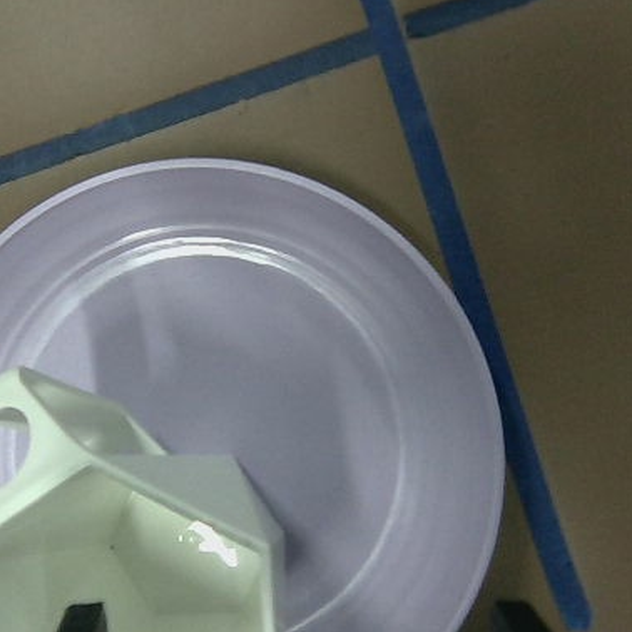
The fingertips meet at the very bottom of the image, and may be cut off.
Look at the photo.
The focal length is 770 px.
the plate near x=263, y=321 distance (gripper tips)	0.150 meters.
